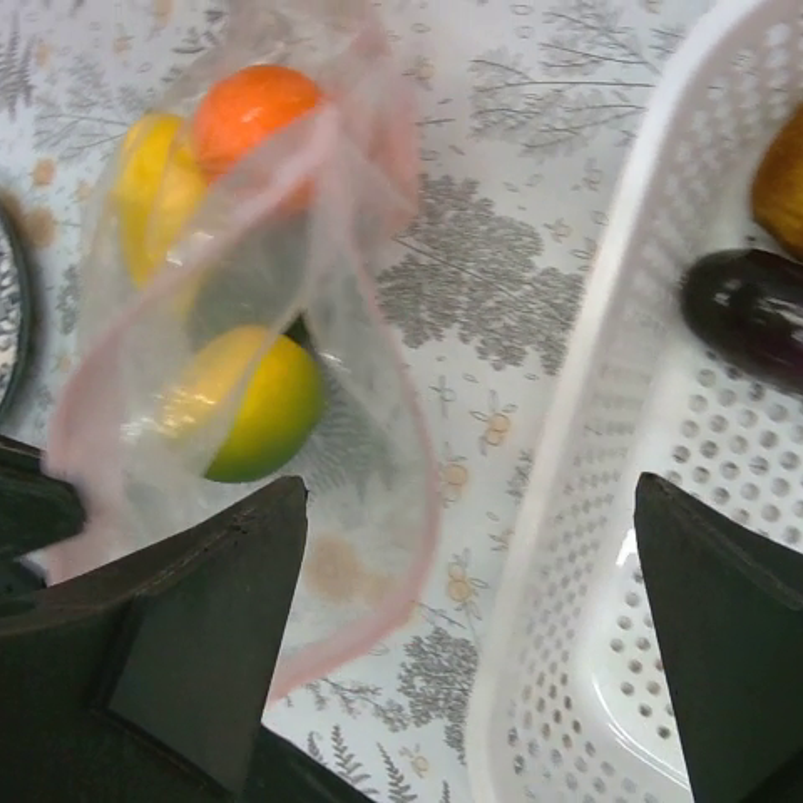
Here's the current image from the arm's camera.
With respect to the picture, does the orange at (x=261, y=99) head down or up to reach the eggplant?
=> Down.
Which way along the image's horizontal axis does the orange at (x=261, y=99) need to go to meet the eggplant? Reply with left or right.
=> Right.
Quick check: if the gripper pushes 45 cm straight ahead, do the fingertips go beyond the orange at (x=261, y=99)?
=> Yes.
